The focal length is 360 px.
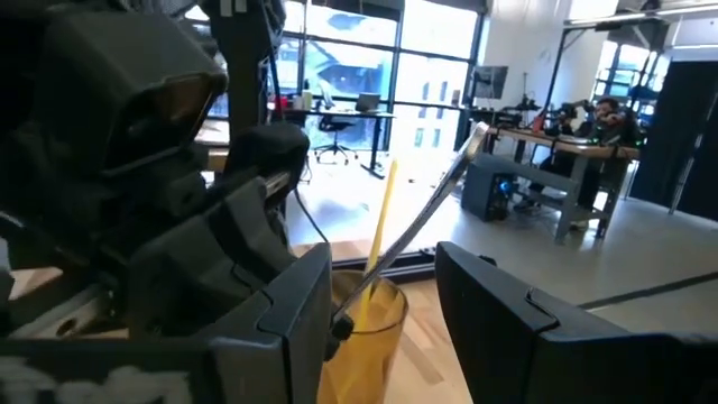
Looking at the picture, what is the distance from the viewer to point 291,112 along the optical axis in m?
3.818

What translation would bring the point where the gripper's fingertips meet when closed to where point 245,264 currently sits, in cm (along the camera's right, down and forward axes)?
(-5.7, 0.8, 4.3)

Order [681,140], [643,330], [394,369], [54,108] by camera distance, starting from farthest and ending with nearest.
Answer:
1. [681,140]
2. [643,330]
3. [394,369]
4. [54,108]

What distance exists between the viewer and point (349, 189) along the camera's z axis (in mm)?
4167

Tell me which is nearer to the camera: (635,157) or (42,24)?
(42,24)

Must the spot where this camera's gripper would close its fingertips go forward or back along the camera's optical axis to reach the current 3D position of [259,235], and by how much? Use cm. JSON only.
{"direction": "forward", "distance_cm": 4.8}

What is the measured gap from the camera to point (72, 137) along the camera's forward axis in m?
0.127

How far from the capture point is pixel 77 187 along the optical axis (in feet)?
0.432

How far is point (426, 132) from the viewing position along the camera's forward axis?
5.181 m

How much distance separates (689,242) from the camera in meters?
3.379

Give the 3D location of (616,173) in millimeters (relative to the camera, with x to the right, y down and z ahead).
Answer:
(2255, -235, 3143)

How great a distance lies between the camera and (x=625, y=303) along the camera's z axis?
2265mm

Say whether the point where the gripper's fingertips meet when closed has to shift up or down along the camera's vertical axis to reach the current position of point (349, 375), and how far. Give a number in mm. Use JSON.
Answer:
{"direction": "down", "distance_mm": 114}

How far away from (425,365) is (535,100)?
4.571 meters

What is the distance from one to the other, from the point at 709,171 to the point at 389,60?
3.777 meters

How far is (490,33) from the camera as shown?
480.6 cm

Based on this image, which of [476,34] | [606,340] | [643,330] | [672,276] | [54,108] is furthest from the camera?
[476,34]

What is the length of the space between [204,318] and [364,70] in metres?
4.885

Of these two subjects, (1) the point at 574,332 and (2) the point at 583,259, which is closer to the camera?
(1) the point at 574,332

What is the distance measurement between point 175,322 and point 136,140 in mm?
70

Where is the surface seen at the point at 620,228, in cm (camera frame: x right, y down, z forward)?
(264.9, 28.0, 362.8)

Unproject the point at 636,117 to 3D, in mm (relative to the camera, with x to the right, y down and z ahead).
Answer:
(2437, -723, 3147)

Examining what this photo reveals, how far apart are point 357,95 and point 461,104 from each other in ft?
4.865

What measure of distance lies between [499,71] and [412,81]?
4.547 feet

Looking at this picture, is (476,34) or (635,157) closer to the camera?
(635,157)

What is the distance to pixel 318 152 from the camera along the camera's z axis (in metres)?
4.710

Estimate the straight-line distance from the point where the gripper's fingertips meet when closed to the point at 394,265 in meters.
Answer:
0.560
